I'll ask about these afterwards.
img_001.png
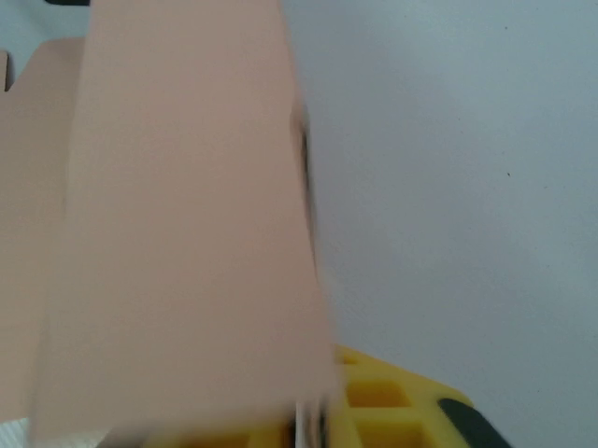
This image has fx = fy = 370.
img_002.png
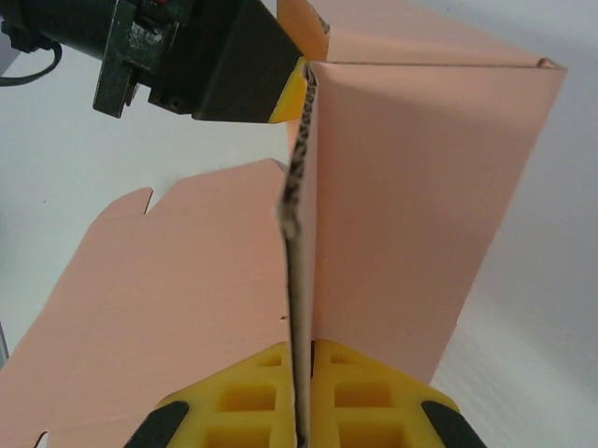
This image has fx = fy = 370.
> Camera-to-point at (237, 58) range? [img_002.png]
roughly 14.9cm
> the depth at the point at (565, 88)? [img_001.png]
roughly 22.6cm
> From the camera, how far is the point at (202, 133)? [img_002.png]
roughly 30.9cm
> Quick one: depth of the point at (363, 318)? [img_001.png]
roughly 18.3cm
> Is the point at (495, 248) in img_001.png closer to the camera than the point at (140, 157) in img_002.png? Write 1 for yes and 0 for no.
1
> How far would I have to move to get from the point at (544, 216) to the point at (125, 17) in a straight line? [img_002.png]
roughly 20.7cm
